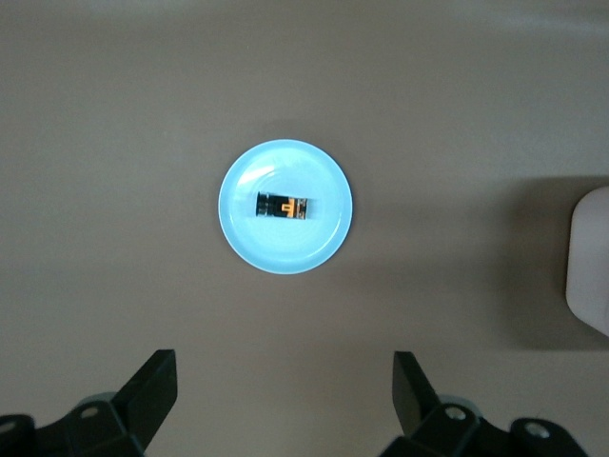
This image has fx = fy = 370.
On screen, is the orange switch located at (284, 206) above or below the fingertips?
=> above
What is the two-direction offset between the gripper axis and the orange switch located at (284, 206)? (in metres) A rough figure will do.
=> 0.02 metres to the left, 0.07 metres up
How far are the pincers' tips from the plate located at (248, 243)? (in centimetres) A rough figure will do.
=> roughly 38 centimetres
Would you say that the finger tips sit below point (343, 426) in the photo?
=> no
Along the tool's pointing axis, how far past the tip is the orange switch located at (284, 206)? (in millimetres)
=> roughly 333 millimetres
